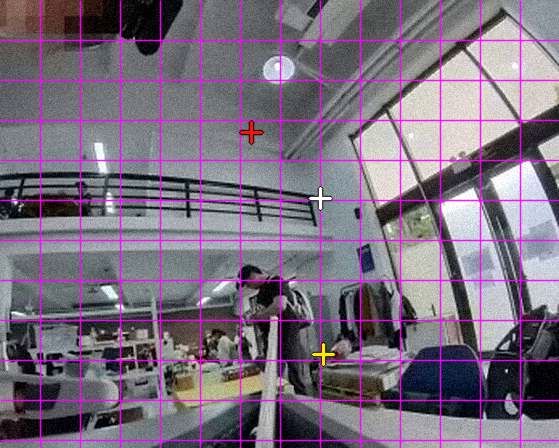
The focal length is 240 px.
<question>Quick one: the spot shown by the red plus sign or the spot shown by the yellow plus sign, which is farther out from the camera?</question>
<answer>the spot shown by the red plus sign</answer>
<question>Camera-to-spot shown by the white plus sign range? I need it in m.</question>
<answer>about 5.28m</answer>
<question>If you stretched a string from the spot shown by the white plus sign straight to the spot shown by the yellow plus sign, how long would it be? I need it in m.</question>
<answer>about 3.23m</answer>
